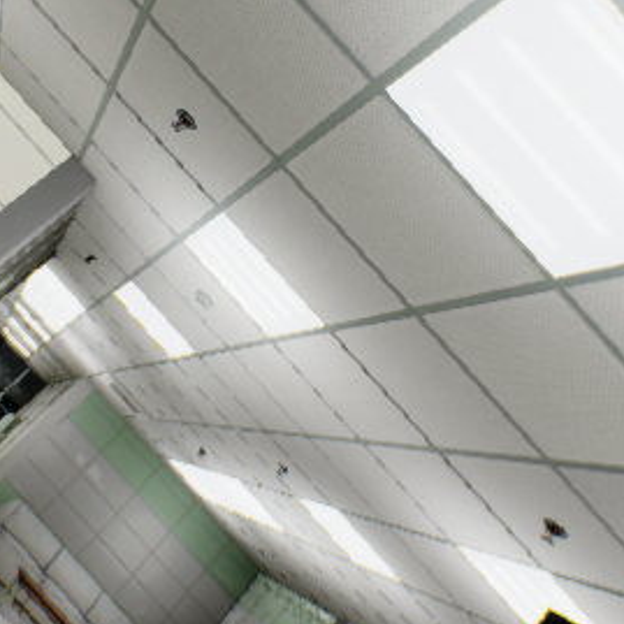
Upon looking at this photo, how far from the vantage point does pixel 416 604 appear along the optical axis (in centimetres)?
834

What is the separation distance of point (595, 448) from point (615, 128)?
1.88 metres

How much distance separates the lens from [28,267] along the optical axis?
26.3 feet

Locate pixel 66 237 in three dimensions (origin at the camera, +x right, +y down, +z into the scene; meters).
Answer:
(-2.68, -0.83, 7.88)

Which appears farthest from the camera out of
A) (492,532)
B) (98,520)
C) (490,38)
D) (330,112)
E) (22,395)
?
(22,395)

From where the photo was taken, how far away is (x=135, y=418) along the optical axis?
1372cm

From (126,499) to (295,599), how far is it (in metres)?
3.54

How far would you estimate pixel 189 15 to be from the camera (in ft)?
10.4

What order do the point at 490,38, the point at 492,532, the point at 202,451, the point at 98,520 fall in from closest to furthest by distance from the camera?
the point at 490,38 → the point at 492,532 → the point at 202,451 → the point at 98,520

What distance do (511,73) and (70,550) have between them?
46.0ft

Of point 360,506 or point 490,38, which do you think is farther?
point 360,506

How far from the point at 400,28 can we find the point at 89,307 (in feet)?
26.4

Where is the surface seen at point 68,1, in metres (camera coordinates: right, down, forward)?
(-1.38, -1.75, 3.84)

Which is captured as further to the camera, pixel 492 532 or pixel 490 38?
pixel 492 532

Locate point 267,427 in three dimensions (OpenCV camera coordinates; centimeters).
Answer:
(-46, 102, 754)

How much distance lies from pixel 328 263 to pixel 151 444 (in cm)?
1120

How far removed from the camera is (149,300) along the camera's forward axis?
7.27 meters

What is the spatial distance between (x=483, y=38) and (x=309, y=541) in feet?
28.3

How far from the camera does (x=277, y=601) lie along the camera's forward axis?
1445cm

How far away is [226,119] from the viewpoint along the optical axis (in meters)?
3.65

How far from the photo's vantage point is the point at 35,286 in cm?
1155

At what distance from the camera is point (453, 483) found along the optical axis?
5.19 meters

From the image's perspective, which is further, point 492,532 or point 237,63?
point 492,532
